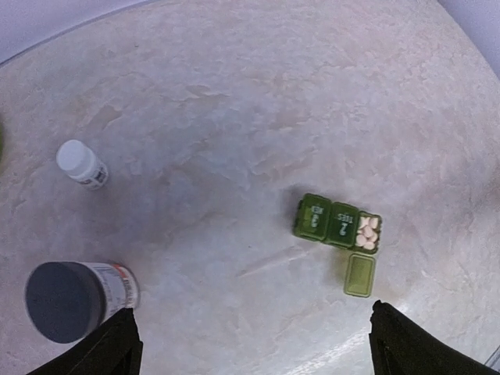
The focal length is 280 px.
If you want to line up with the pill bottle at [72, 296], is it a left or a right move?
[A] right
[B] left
B
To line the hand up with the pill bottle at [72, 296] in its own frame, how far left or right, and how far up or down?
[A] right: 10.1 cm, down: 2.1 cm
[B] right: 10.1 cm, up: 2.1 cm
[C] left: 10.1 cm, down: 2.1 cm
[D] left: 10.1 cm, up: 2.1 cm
C
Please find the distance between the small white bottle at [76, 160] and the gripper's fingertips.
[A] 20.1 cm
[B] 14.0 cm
A
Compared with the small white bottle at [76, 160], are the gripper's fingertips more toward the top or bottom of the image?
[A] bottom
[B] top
A
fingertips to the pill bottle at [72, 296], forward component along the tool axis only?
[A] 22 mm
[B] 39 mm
A
